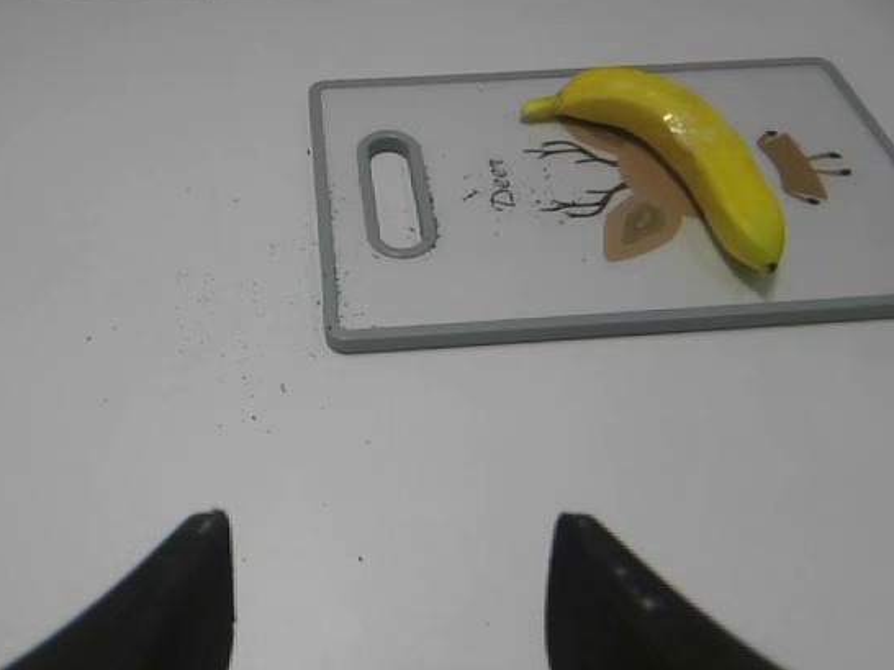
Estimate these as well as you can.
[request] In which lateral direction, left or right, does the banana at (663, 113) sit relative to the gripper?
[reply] right
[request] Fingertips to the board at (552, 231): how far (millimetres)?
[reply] about 367 millimetres
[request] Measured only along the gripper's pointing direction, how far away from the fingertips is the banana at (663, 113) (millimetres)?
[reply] about 391 millimetres
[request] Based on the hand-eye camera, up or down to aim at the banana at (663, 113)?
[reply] up
